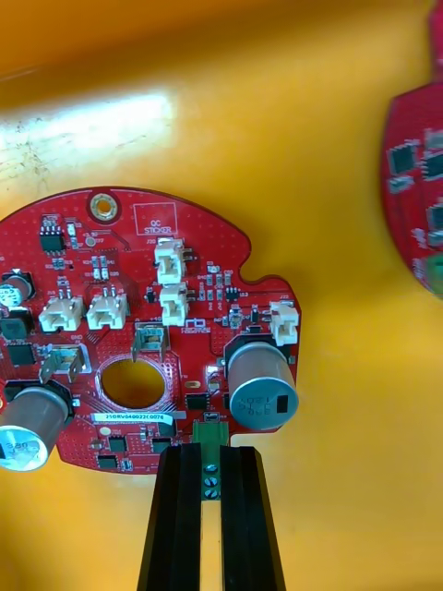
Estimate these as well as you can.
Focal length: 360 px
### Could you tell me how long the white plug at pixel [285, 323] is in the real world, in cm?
1.1 cm

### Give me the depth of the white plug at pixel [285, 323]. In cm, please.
9.7 cm

